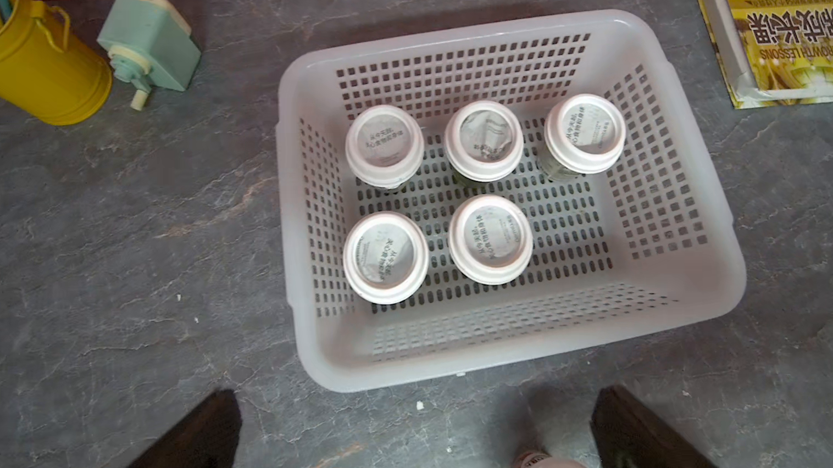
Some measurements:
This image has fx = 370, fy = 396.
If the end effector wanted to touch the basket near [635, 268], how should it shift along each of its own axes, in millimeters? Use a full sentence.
Go 219 mm to the right, 142 mm down and 239 mm forward.

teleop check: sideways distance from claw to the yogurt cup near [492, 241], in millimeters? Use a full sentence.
Relative to the jaws, the side-to-side position of the yogurt cup near [492, 241] is 64 mm to the right.

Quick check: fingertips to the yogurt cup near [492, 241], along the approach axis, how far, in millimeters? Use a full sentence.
Projected onto the approach axis, the distance from the fingertips to the yogurt cup near [492, 241] comes to 206 mm.

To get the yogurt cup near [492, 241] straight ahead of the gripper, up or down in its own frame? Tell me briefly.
It's down in the gripper's frame.

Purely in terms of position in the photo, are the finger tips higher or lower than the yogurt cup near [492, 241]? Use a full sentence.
The finger tips are lower in the photo.

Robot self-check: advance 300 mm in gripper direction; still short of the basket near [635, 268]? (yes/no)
No.

